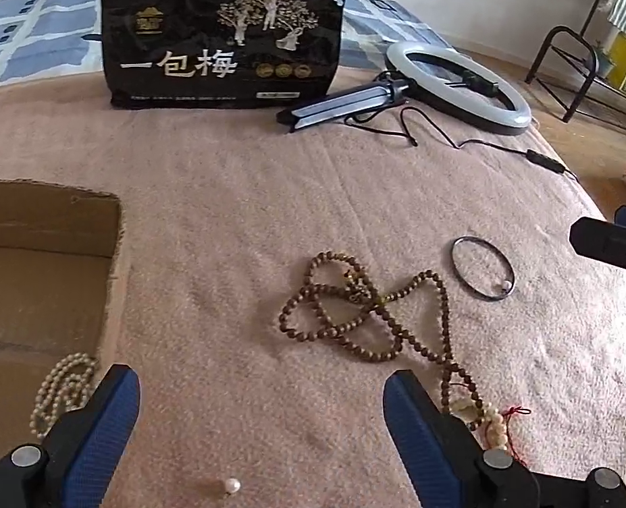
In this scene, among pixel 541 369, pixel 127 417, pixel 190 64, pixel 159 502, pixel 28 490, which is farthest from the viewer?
pixel 190 64

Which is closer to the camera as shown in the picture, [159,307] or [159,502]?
[159,502]

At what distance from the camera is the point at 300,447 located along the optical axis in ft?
0.735

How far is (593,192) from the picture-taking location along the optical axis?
4.095 ft

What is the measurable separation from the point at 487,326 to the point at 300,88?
297mm

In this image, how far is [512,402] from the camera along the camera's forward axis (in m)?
0.277

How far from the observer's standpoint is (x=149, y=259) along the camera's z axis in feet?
0.915

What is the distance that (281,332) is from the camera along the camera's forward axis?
270 mm

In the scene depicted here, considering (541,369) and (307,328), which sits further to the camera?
(541,369)

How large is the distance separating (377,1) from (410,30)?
193mm

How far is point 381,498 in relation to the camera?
0.705 feet

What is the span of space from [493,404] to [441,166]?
10.39 inches

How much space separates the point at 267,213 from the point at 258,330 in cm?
10.5

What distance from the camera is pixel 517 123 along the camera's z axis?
1.760 ft

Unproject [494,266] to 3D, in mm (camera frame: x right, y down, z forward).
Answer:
(169, 10, 361)

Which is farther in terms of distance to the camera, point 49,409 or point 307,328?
point 307,328

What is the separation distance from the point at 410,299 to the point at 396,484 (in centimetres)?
13.9

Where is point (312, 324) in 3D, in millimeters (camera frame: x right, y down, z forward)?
(0, 47, 280)

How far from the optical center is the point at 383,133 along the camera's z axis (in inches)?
17.79

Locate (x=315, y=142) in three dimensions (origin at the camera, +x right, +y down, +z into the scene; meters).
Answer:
(0.004, -0.111, 0.409)

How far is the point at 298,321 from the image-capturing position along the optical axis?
10.97 inches

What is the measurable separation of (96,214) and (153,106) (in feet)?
0.675

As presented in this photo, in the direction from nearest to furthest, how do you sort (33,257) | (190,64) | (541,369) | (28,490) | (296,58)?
1. (28,490)
2. (33,257)
3. (541,369)
4. (190,64)
5. (296,58)
